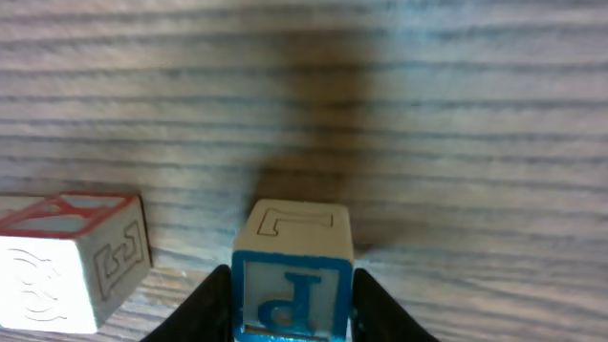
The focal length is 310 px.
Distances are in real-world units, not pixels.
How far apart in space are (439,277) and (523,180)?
41mm

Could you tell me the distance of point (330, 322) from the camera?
7.8 centimetres

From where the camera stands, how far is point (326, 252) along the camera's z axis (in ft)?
0.252

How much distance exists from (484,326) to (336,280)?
73 millimetres

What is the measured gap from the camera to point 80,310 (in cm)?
8.4

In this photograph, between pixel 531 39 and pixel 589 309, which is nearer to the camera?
pixel 531 39

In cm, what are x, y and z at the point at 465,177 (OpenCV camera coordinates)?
(4.9, 0.2, 9.5)

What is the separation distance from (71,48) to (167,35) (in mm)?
31

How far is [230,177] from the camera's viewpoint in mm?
101

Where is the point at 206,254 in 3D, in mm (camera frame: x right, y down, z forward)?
(-35, 30, 111)

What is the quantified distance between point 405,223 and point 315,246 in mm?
38

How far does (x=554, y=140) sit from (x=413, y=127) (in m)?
0.041

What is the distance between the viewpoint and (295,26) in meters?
0.085

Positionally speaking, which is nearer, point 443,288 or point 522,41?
point 522,41

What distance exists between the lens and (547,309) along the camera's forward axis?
107 millimetres

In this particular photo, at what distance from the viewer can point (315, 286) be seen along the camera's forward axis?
7.7cm

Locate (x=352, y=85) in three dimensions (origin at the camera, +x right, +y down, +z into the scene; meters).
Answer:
(0.014, -0.025, 0.089)

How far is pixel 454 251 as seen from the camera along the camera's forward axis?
103mm

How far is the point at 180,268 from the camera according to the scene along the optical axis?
113 millimetres
